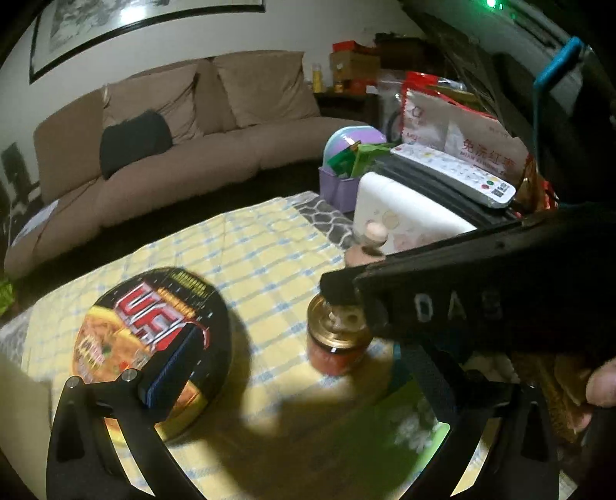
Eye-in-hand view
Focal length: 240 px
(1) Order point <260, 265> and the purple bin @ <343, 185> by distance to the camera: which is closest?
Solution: The closer one is point <260, 265>.
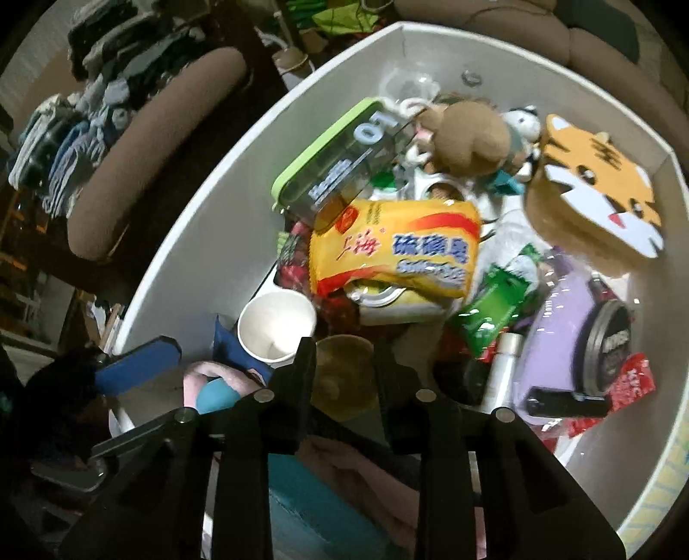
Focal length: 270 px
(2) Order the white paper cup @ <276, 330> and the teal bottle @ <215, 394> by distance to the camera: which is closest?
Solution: The closer one is the teal bottle.
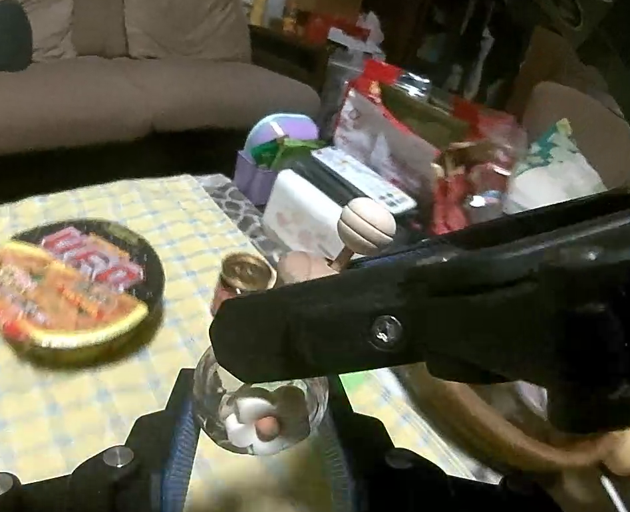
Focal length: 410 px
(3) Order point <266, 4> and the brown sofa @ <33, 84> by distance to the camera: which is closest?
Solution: The closer one is the brown sofa @ <33, 84>.
